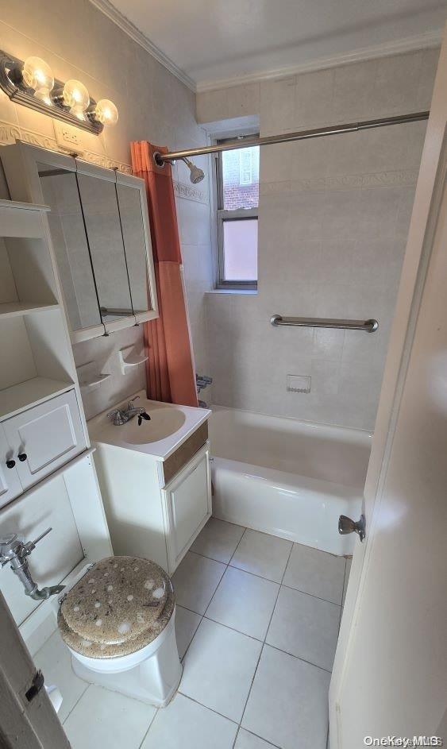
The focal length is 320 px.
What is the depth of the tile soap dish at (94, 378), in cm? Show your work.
Edges: (79, 387), (110, 374)
Physical span ≈ 15.6 cm
Span in the image = √((110 - 79)² + (387 - 374)²) = 34 px
Depth = focal length × physical span / span in the image = 320 × 15.6 / 34 = 146.8 cm
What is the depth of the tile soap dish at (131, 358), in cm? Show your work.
Edges: (124, 347), (124, 375)
Physical span ≈ 14.3 cm
Span in the image = 375 - 347 = 28 px
Depth = focal length × physical span / span in the image = 320 × 14.3 / 28 = 163.4 cm
